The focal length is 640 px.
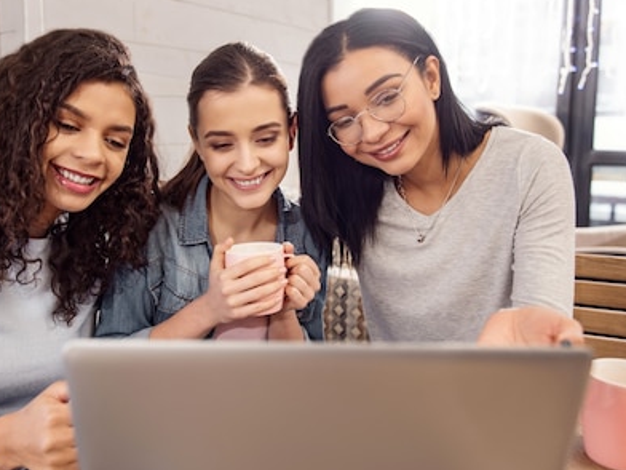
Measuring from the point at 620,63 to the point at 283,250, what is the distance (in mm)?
2862

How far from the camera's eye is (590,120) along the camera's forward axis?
335 cm

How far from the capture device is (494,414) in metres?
0.42

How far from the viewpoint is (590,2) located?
10.6 feet

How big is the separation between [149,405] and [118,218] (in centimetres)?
78

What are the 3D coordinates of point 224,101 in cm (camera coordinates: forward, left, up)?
(115, 16, 24)

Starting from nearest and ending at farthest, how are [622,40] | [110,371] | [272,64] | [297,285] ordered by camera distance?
[110,371] < [297,285] < [272,64] < [622,40]

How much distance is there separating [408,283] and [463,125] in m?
0.34

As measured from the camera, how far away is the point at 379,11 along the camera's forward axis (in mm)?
1234

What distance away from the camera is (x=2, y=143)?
94 cm

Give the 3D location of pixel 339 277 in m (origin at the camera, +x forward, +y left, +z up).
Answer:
(2.14, -0.09, -0.14)

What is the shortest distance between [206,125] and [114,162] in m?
0.22

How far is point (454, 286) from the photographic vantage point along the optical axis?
128 cm

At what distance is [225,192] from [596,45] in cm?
274

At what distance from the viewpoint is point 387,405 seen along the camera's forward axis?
1.34 ft

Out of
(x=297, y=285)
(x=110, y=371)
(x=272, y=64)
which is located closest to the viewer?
(x=110, y=371)

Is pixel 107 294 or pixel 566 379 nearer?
pixel 566 379

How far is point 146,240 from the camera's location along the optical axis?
1192mm

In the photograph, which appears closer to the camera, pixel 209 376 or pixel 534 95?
pixel 209 376

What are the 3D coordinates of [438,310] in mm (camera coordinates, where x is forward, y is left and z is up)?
(1280, -244, -148)

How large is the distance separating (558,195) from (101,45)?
33.5 inches

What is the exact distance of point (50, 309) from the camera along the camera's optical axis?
103 centimetres

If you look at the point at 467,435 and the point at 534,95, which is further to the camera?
the point at 534,95
